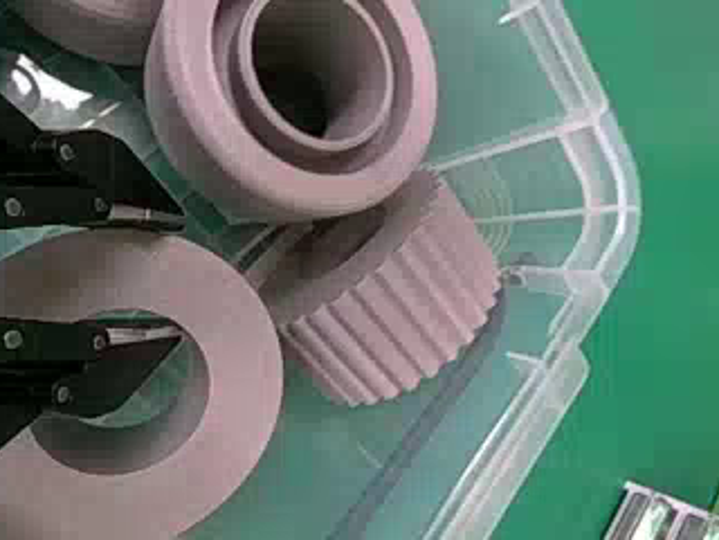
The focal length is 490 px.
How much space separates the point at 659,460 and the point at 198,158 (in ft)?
1.64

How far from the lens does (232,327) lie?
0.16 metres

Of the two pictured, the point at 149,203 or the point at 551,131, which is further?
the point at 551,131

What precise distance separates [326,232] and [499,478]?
0.14 m

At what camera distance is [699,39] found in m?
0.49

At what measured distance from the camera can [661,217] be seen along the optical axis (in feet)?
1.49

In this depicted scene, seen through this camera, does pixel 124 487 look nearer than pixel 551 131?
Yes

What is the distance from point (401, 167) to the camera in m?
0.18

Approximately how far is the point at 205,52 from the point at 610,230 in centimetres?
16.0

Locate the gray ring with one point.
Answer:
(248,381)

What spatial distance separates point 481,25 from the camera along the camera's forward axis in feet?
0.60

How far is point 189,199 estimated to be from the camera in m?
0.24

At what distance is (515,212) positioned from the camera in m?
0.23

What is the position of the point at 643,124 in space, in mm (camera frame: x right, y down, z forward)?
(265, -135, 441)

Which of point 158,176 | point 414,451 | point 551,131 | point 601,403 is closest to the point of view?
point 414,451

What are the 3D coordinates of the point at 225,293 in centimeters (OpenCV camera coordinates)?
(-4.3, 0.8, 15.7)

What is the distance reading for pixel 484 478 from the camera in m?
0.16

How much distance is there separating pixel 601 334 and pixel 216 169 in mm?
372
